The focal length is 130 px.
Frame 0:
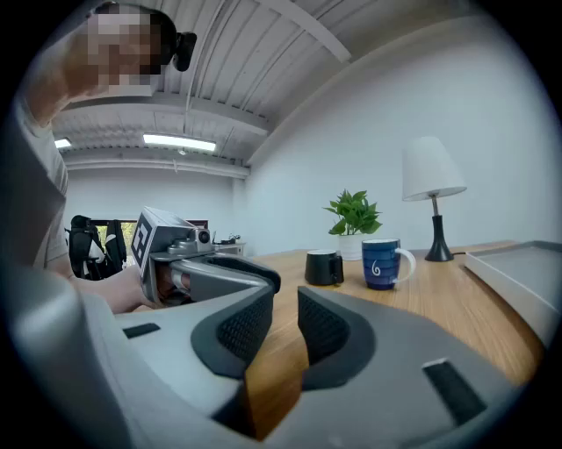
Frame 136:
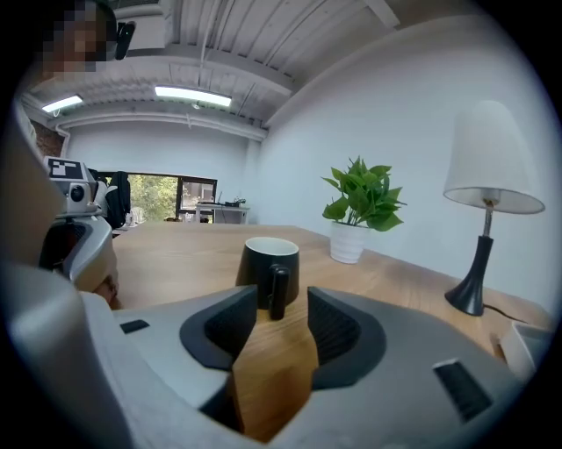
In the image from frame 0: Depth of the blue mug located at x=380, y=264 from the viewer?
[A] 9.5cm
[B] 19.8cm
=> B
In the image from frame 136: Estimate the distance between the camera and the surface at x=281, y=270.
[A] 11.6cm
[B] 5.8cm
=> A
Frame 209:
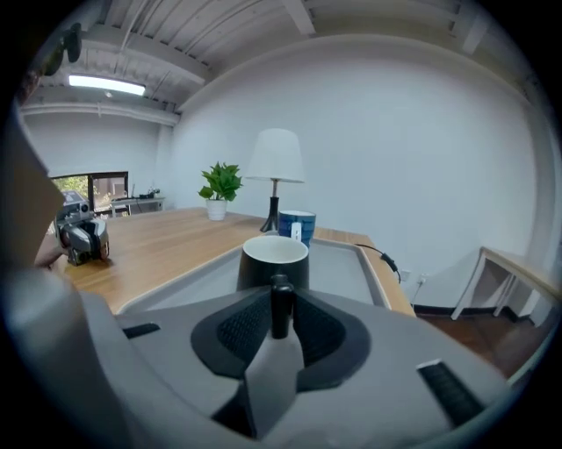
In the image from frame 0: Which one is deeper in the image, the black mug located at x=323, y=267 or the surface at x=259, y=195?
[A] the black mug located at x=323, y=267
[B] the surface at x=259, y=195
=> B
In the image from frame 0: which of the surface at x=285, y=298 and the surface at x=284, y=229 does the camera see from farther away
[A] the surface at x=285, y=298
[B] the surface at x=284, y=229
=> B
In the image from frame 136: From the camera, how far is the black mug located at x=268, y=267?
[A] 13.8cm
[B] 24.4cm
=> A
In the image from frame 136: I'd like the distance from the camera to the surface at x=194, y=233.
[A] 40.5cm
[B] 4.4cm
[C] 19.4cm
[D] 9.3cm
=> A
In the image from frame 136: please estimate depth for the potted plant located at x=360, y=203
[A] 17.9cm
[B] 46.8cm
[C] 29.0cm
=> C
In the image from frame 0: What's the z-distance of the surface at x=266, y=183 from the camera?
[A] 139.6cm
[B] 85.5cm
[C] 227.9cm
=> C
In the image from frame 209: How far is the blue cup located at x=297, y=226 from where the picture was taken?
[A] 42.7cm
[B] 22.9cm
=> B
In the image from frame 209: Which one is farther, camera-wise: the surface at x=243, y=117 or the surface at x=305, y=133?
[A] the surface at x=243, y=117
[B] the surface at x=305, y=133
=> A
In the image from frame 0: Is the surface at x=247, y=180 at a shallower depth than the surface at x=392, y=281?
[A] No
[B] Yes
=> A
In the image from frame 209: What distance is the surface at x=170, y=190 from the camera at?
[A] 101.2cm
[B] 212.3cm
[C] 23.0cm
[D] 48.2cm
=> B
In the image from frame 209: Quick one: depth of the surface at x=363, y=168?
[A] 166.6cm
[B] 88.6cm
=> B
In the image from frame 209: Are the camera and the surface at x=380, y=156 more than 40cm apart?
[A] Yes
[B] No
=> A
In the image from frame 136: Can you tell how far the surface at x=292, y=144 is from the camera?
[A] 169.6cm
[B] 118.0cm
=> A
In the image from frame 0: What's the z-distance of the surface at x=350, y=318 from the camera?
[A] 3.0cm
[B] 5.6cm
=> B
